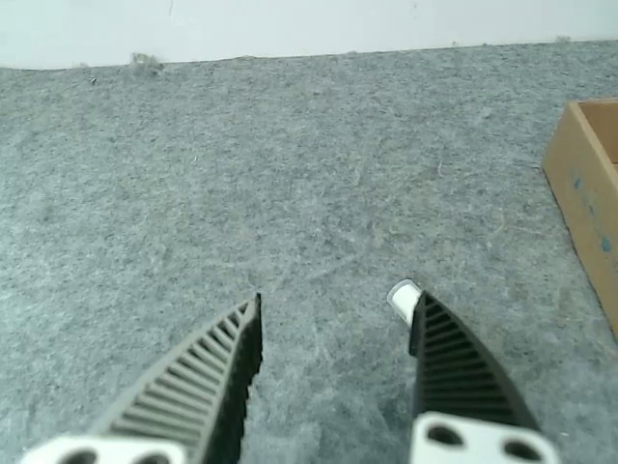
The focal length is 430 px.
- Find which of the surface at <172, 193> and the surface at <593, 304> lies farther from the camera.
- The surface at <172, 193>
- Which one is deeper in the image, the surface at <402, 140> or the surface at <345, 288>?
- The surface at <402, 140>
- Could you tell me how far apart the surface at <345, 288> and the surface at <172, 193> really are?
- About 12.6 cm
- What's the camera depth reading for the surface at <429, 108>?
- About 30.6 cm
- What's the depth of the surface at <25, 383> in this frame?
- About 21.0 cm
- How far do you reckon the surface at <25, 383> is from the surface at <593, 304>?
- About 27.7 cm
